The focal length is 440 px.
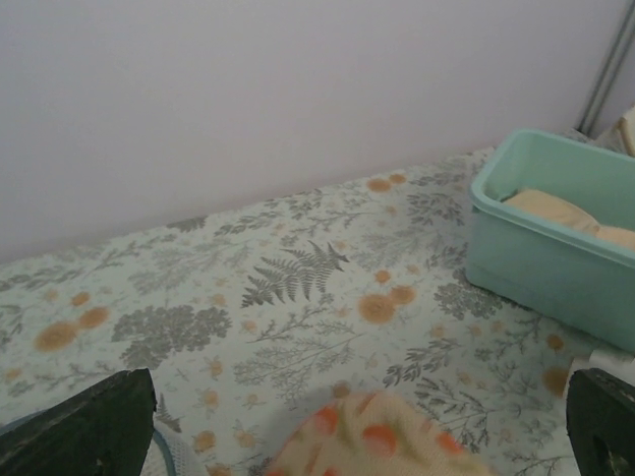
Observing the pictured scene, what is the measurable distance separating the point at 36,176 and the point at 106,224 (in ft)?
0.349

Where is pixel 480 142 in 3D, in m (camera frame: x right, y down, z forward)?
(0.320, -0.186, 0.837)

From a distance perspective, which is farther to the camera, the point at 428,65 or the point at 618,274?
the point at 428,65

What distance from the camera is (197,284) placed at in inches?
22.44

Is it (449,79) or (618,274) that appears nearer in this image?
(618,274)

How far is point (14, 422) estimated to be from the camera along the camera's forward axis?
427 millimetres

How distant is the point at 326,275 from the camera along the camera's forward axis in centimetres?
58.2

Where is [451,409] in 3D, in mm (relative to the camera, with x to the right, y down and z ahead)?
(136, 174, 438)

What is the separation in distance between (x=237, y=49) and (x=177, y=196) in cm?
22.5

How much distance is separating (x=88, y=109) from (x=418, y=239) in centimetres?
45.2

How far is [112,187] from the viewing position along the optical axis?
1.973ft

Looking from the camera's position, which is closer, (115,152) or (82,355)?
(82,355)

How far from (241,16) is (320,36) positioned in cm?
10.7

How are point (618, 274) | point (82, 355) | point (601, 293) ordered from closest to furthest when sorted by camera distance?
point (618, 274)
point (601, 293)
point (82, 355)

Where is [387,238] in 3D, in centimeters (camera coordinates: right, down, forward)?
(10.2, 0.1, 63.5)

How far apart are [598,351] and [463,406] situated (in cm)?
18.7

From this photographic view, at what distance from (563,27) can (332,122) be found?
17.89 inches

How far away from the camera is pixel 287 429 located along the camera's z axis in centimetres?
42.7

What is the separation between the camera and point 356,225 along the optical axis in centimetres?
65.9

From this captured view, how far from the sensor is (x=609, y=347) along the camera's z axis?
489 millimetres

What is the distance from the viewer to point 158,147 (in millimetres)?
591

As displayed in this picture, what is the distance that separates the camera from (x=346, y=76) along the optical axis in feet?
2.068

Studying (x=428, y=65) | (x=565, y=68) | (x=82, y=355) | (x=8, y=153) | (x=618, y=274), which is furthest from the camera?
(x=565, y=68)
